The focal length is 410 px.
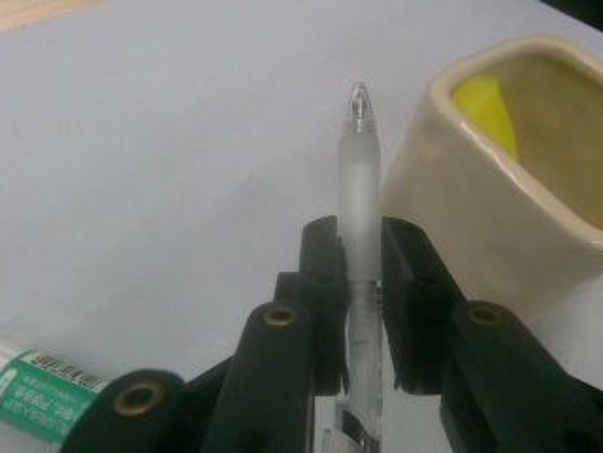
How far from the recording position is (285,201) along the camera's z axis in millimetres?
233

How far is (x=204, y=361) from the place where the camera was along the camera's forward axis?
0.180 m

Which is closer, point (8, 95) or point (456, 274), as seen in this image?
point (456, 274)

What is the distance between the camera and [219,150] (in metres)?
0.248

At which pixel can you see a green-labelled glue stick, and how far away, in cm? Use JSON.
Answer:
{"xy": [31, 391], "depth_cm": 14.5}

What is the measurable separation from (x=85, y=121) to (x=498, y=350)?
0.258m

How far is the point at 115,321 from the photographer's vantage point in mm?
185

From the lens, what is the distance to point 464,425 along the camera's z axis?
0.213 ft

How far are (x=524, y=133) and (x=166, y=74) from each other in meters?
0.224

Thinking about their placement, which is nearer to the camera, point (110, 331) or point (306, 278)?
point (306, 278)

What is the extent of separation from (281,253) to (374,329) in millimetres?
131

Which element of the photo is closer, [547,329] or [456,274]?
[456,274]

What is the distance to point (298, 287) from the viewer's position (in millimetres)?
77

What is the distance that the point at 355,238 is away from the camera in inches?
3.51

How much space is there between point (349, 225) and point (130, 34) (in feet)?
0.923

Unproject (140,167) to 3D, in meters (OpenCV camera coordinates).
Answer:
(-0.090, -0.033, 0.234)

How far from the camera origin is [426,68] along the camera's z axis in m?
0.323

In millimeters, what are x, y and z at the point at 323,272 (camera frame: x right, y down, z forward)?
(4, 9, 81)
